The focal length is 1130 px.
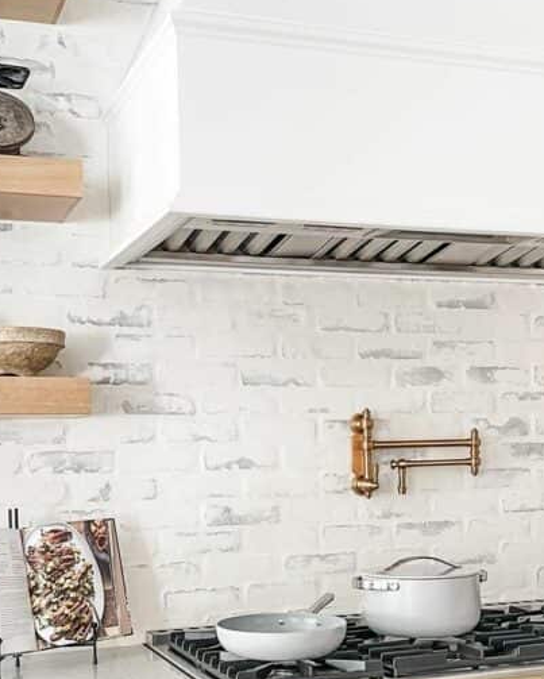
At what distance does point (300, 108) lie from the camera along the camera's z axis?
7.16 feet

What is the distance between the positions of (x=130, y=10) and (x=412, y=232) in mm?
863

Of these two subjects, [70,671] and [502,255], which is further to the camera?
[502,255]

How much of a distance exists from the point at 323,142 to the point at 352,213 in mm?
143

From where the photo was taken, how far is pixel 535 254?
2.67m

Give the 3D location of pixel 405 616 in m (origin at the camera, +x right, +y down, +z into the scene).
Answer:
(0.28, 0.57, 2.31)

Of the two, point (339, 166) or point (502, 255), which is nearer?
point (339, 166)

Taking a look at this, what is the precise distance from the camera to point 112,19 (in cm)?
266

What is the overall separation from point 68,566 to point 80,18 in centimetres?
122

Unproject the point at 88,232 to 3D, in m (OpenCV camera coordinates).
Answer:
(-0.41, -0.23, 2.58)

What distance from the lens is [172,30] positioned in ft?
6.92

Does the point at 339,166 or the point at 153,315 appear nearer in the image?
the point at 339,166

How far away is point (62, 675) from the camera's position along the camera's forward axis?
86.2 inches

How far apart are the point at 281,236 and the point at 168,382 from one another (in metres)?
0.45

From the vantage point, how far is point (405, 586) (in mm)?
2313

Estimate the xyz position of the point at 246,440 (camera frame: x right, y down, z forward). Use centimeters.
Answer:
(-6, 24, 266)

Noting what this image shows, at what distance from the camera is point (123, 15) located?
2666 mm

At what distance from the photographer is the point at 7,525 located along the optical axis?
2452 mm

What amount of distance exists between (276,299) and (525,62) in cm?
77

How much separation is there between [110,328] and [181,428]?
28 centimetres

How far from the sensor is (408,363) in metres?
2.82
